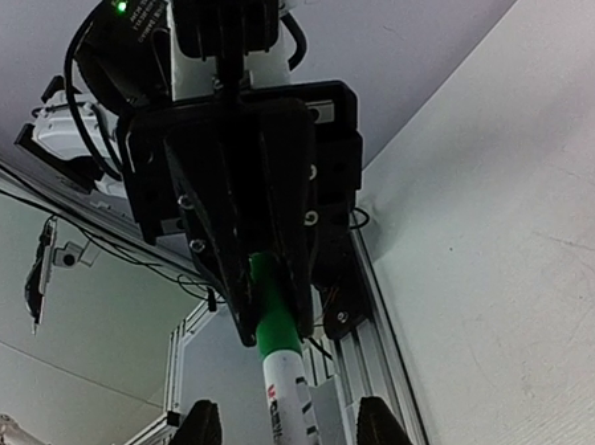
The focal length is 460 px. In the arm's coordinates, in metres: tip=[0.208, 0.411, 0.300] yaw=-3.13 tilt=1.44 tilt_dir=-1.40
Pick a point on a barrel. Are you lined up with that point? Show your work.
Barrel: pixel (297, 424)
Going straight down, the gripper lands at: (299, 414)
Offset right in the image ≈ 0.007 m
Offset up in the image ≈ -0.007 m
Image right, in the arm's axes = (cos(yaw), sin(yaw)) = (cos(-3.13), sin(-3.13)) = (-1.000, -0.012)
Image up, in the arm's axes = (-sin(yaw), cos(yaw)) = (0.012, -1.000)
Move = offset right × image right + offset up × image up = 0.007 × (-1.000, -0.012) + (-0.007) × (0.012, -1.000) = (-0.007, 0.007) m
Target = tip + move = (0.208, 0.411) + (-0.007, 0.007) = (0.201, 0.418) m
Distance to move = √((-0.007)² + 0.007²) = 0.010 m
Lined up (within 0.02 m)? 0.010 < 0.02, so yes
